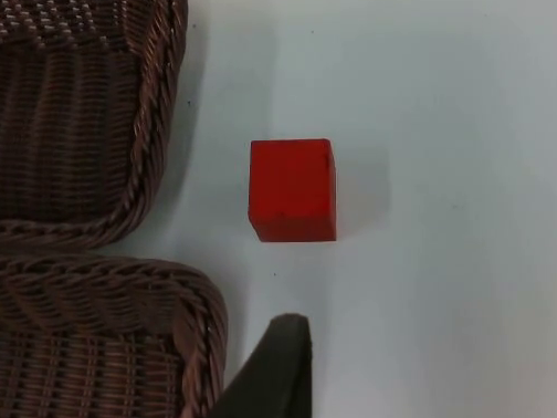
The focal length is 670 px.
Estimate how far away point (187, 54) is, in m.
0.491
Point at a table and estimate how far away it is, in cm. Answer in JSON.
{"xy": [516, 114], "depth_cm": 45.7}
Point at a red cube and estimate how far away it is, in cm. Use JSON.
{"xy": [293, 189], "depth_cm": 39.0}
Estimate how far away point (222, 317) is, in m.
0.348
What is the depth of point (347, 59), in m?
0.482
